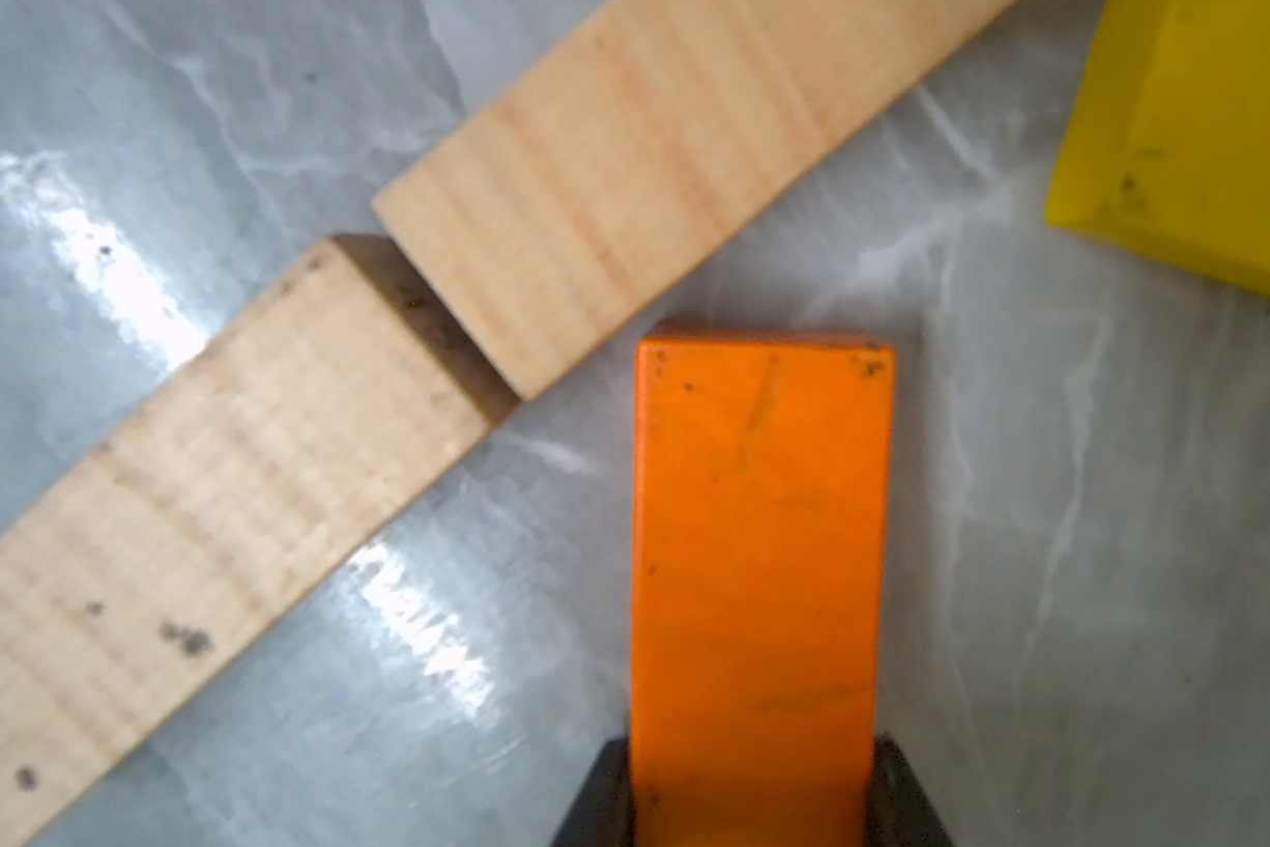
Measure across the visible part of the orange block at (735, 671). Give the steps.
True span ≈ 2.8 cm
Edge pixels: (631, 670), (876, 674)
Apparent span = sqrt((876 - 631)^2 + (674 - 670)^2) = 245 px
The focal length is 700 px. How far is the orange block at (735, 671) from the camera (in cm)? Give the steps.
Distance from the camera = focal length * true span / apparent span = 700 * 2.8 / 245 = 8.0 cm
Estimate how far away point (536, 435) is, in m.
0.090
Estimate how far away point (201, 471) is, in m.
0.073
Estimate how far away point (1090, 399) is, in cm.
9.5
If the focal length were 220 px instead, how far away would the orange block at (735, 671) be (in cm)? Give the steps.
Distance from the camera = focal length * true span / apparent span = 220 * 2.8 / 245 = 2.5 cm
